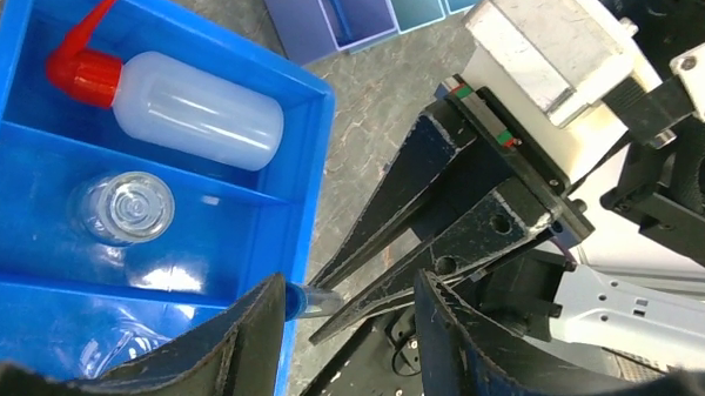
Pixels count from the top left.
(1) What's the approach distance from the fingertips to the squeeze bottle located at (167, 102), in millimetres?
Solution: 165 millimetres
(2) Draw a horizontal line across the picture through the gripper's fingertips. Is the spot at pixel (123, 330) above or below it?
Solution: below
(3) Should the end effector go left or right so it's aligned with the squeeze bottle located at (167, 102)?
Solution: left
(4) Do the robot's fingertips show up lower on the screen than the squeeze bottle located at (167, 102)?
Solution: yes
